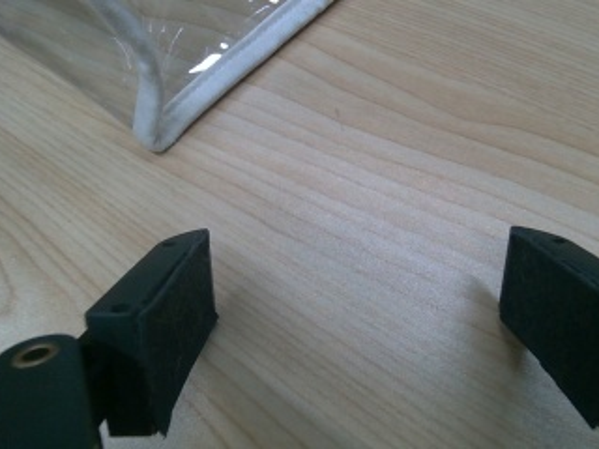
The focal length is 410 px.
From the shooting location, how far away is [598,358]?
0.201 feet

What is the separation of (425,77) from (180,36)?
95 millimetres

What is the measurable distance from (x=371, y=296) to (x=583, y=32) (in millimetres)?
139

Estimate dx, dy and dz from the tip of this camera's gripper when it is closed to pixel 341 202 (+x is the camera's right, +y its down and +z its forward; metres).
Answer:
(-0.003, -0.013, 0.008)

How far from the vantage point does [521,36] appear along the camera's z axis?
0.152 metres

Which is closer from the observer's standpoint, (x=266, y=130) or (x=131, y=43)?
(x=131, y=43)

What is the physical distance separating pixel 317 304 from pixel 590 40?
0.148 meters

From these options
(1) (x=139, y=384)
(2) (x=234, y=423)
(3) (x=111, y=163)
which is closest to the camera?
(1) (x=139, y=384)

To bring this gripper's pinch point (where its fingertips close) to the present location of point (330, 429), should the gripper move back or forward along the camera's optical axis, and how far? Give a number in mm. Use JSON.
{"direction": "back", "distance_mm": 21}

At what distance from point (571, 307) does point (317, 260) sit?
0.061 meters

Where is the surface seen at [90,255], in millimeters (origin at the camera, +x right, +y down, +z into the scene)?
(-57, 9, 115)

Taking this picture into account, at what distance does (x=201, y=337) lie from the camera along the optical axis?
8.6cm

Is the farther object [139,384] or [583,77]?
[583,77]

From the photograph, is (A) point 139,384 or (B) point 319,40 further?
(B) point 319,40

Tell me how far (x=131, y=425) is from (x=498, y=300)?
0.088m

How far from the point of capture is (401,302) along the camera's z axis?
10.4 cm

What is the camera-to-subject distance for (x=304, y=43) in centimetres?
15.6

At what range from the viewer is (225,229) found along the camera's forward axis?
118 mm

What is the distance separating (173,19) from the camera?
16.6cm

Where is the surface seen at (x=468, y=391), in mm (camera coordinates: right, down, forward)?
(40, 39, 93)

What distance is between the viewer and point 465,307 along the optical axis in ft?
0.337

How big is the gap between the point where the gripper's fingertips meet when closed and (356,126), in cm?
4.5

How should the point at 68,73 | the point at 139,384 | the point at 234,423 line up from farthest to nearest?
the point at 68,73 > the point at 234,423 > the point at 139,384

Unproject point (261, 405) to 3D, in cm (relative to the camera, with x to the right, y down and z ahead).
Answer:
(-0.9, 4.2, 9.4)

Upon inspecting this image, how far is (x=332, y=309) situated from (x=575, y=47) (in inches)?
5.47

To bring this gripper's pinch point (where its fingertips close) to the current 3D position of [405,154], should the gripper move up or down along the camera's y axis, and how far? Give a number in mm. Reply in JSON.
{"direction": "up", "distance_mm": 29}

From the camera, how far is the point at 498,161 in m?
0.124
